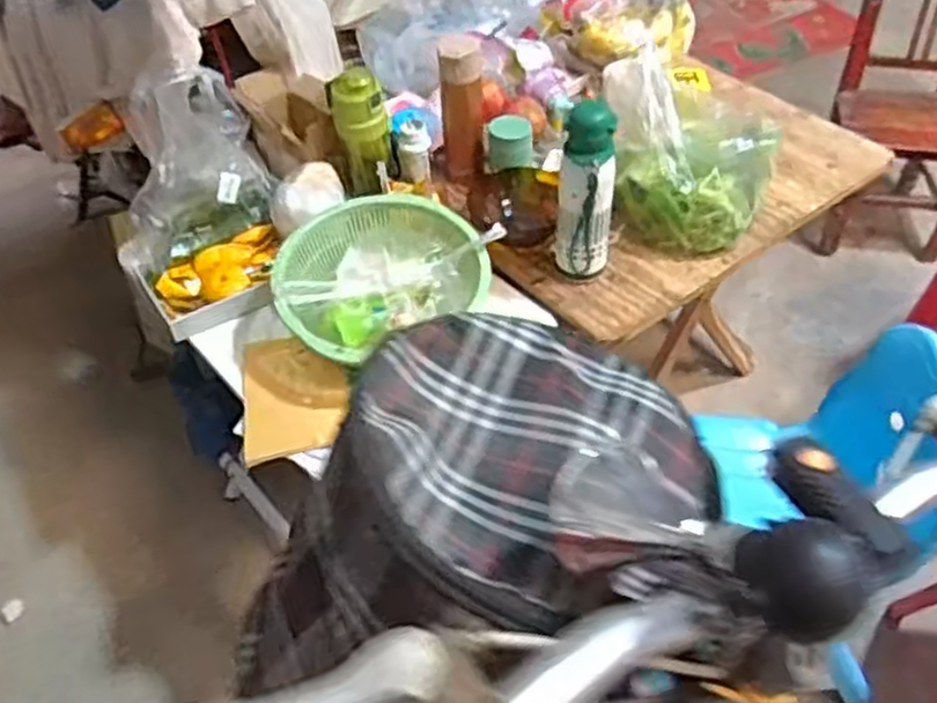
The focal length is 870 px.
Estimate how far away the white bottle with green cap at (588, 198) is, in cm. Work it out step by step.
Opposite edges: (593, 98), (580, 279)
Real span ≈ 22.7 cm
Span in the image = √((593 − 580)² + (279 − 98)²) = 181 px
Distance = focal length × real span / span in the image = 870 × 22.7 / 181 = 109.1 cm
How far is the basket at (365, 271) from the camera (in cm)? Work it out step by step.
Opposite edges: (281, 320), (471, 225)
Real span ≈ 27.1 cm
Span in the image = √((471 − 281)² + (320 − 225)²) = 212 px
Distance = focal length × real span / span in the image = 870 × 27.1 / 212 = 111.2 cm
